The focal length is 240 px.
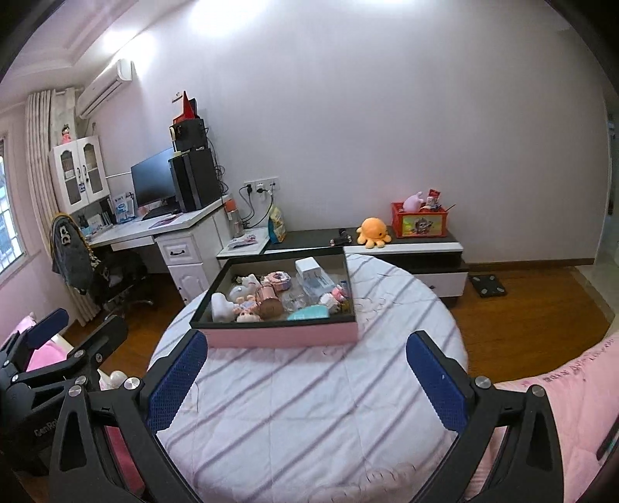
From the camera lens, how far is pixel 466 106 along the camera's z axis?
1.022m

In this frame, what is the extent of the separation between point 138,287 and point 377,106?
227.2 centimetres

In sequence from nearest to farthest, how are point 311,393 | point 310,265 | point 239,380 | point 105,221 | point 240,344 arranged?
point 311,393
point 239,380
point 240,344
point 310,265
point 105,221

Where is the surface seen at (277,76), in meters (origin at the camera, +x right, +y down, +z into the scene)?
(-0.173, -1.194, 1.154)

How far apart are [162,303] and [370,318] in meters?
1.980

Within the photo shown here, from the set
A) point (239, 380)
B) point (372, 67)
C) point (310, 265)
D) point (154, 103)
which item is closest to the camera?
point (239, 380)

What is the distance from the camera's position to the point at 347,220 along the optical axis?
5.169 feet

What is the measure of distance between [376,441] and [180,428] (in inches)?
10.26

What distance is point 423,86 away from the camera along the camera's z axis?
1.039m

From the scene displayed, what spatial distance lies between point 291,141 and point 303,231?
0.617 m

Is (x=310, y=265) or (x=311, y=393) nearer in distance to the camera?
(x=311, y=393)

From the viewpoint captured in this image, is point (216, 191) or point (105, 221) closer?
point (216, 191)

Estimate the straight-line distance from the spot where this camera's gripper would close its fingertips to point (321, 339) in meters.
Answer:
0.242

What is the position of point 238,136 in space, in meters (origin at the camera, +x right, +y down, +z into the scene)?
(-0.445, -0.861, 1.391)

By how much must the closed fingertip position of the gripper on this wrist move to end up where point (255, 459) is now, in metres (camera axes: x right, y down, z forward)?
(-0.060, 0.192, 0.079)

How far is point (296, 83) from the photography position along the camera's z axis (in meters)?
1.169

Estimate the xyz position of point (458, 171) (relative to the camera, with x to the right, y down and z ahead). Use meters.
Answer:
(1.018, -0.622, 1.264)

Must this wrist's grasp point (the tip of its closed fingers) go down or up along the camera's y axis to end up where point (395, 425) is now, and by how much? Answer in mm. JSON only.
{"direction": "down", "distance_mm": 155}

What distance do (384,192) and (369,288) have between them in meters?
1.160

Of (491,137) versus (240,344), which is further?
(491,137)

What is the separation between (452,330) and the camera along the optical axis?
33.5 centimetres

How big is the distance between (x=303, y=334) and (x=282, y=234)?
1249 mm

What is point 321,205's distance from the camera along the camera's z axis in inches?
61.10

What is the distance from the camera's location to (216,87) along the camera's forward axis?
47.92 inches

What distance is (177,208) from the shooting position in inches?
56.98

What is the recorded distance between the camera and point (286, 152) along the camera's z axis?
1.411m

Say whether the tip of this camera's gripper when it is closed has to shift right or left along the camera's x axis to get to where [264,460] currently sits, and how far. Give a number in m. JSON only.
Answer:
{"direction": "left", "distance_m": 0.049}
